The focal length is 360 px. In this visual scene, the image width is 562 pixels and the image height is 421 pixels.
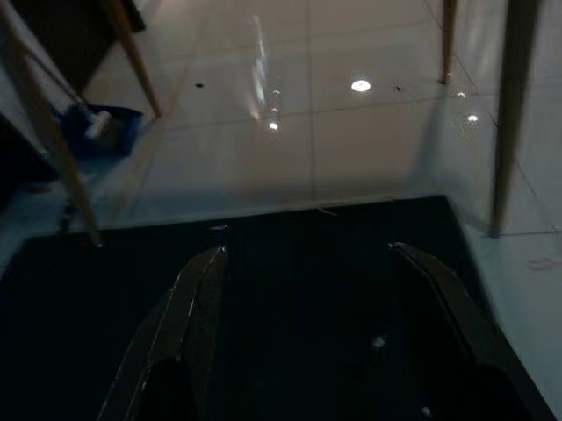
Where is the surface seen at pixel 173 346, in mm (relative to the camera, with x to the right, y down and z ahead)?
(-21, 27, 69)

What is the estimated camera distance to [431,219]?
35.35 inches

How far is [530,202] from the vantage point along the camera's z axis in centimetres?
89.0

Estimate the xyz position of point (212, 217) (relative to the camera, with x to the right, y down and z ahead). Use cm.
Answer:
(-19.9, 3.0, 102.3)

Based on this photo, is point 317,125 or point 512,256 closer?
point 512,256

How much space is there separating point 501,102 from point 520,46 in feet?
0.332

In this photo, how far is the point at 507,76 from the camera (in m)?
0.615

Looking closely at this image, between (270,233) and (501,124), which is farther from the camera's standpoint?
(270,233)

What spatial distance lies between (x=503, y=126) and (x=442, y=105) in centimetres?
52.7

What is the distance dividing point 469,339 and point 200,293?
0.057 metres

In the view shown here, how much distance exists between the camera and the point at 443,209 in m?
0.911

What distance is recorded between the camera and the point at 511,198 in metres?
0.902

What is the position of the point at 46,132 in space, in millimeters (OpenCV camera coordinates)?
(-504, -159, 771)

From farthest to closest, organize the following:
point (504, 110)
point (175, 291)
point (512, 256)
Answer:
point (512, 256), point (504, 110), point (175, 291)

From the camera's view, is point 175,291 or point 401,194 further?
point 401,194

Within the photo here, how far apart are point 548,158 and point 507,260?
1.157 ft

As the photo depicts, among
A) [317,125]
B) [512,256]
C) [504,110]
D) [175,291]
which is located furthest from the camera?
[317,125]

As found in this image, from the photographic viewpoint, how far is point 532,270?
0.788m

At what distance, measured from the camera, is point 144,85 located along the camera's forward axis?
49.20 inches

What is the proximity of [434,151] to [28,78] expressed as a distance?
99.0 centimetres

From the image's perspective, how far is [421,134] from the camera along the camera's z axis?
1093 millimetres

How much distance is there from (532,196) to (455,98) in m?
0.424

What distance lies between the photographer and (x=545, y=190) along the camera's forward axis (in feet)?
2.960
